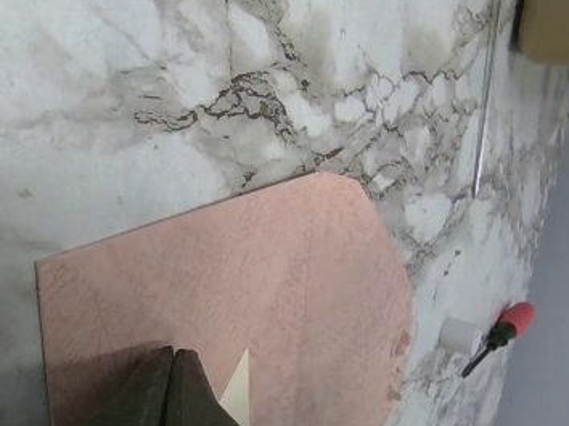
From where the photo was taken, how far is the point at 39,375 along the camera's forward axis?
0.378ft

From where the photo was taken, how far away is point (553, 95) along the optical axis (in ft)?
1.943

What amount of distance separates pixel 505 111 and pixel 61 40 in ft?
1.213

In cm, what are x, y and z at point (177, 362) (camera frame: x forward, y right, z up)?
(13.0, -2.3, -3.2)

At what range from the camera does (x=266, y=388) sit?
19.8 cm

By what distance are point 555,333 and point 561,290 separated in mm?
49

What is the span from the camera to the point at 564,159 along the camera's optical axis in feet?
2.480

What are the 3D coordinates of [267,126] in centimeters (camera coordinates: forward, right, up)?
(17.5, -0.5, 2.3)

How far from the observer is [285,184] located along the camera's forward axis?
0.618 feet

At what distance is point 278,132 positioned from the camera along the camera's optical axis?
18.1 cm

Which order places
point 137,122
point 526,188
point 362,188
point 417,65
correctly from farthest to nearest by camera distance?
1. point 526,188
2. point 417,65
3. point 362,188
4. point 137,122

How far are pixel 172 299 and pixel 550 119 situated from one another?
1.755 feet

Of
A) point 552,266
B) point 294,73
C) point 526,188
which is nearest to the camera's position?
point 294,73

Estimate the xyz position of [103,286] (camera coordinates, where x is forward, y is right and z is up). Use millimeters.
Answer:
(127, -38, -15)

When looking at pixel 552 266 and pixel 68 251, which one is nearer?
pixel 68 251

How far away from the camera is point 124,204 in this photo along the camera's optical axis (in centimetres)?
12.9

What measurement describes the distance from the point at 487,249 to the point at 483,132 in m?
0.123

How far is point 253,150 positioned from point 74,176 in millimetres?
63

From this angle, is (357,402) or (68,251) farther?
(357,402)

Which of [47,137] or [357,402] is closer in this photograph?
[47,137]

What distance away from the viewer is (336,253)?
9.03 inches

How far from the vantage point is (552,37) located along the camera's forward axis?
38.8 cm

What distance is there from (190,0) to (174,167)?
35 millimetres
